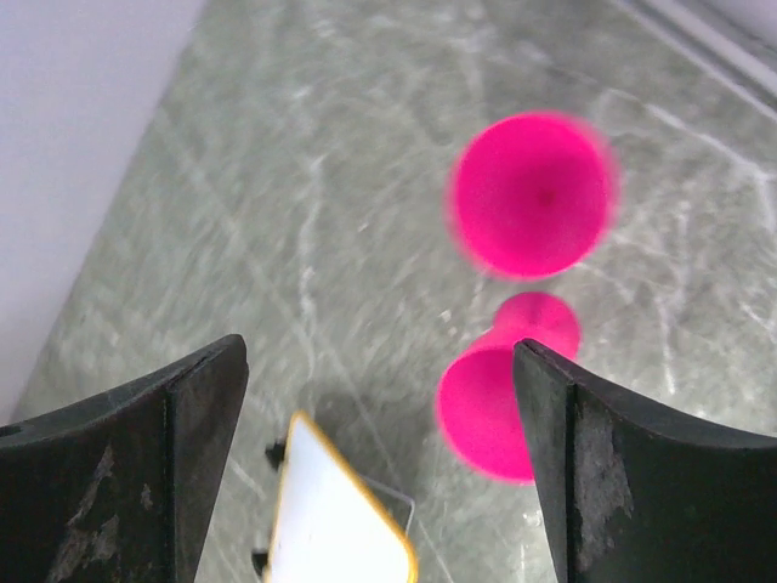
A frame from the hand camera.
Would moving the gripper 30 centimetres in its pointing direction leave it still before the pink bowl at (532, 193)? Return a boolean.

false

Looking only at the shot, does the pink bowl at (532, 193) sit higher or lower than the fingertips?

higher

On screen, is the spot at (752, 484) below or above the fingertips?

below

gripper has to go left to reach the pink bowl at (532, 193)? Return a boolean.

false

